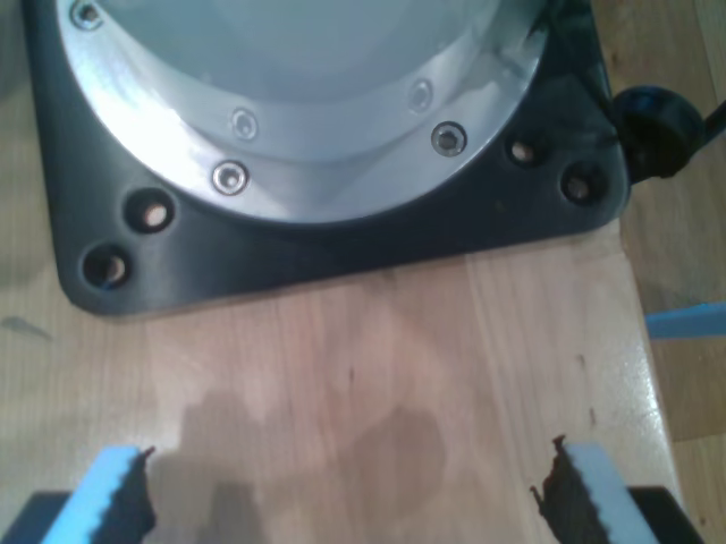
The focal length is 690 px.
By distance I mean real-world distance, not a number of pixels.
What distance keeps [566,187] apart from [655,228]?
0.886m

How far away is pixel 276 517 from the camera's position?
174 mm

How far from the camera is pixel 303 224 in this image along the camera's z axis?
162 millimetres

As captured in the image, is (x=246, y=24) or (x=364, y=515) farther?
(x=364, y=515)

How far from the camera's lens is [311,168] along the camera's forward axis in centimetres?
14.1

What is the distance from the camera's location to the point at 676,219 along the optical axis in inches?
39.10

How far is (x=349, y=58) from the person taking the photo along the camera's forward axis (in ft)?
0.300

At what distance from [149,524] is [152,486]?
4.9cm

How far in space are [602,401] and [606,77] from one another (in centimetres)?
8.5

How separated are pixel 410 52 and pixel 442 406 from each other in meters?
0.106

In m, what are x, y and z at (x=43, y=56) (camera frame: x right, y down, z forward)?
(-0.082, -0.057, 0.179)

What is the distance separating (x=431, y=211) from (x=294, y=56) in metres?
0.079

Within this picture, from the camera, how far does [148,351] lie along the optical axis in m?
0.177

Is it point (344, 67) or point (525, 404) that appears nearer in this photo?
point (344, 67)

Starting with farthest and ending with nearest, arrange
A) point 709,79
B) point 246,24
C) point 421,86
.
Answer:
point 709,79
point 421,86
point 246,24

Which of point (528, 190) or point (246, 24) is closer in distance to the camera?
point (246, 24)

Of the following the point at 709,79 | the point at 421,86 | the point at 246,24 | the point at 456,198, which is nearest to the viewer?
the point at 246,24

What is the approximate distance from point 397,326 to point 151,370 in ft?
0.209

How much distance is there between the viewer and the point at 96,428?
0.575 feet

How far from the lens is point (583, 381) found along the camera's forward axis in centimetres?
17.9

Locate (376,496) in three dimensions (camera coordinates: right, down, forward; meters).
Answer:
(0.003, 0.056, 0.175)

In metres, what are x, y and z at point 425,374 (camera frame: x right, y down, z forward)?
(0.016, 0.025, 0.179)

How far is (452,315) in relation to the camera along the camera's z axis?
180mm
